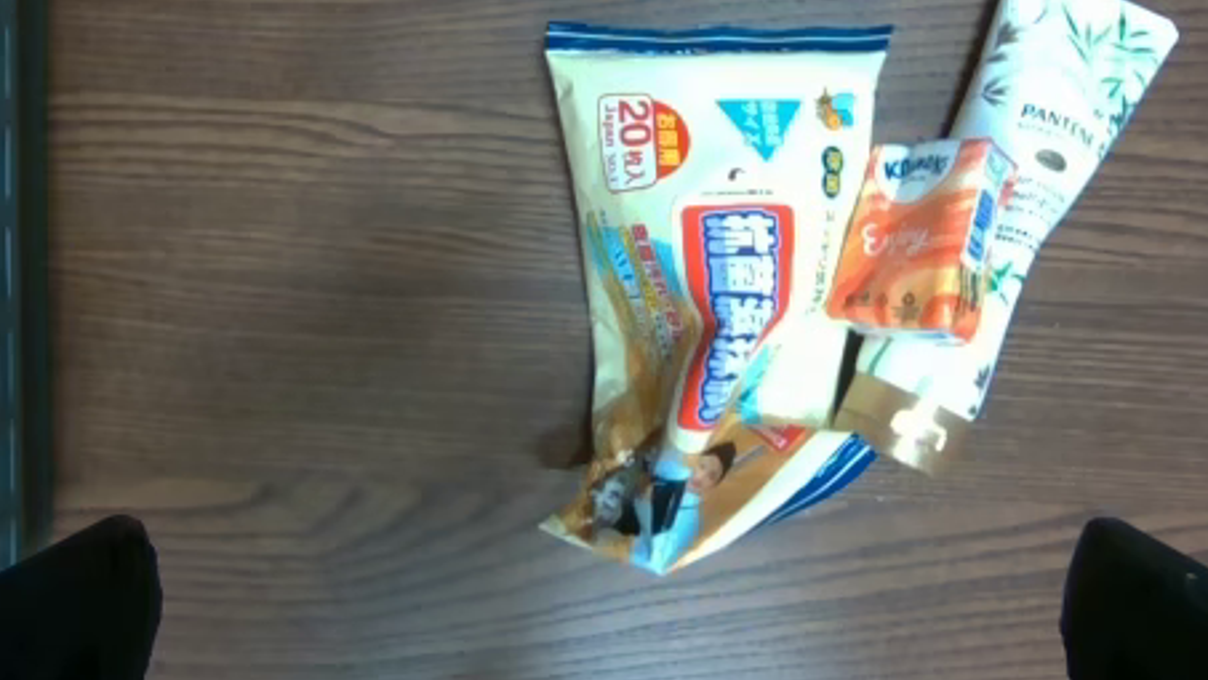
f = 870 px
Suppose a hand passes sideways just in front of the lens, blocking the snack pouch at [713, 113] earlier than the white Pantene tube. From which side, left or right, did it enter?
left
If an outpainting tool extended the scene outward past the snack pouch, away from the orange packet at [908, 286], which border would grow, left or right?
left
If one arm comes in from the left edge of the photo and another from the right, which arm is farther from the white Pantene tube, left or right?
left
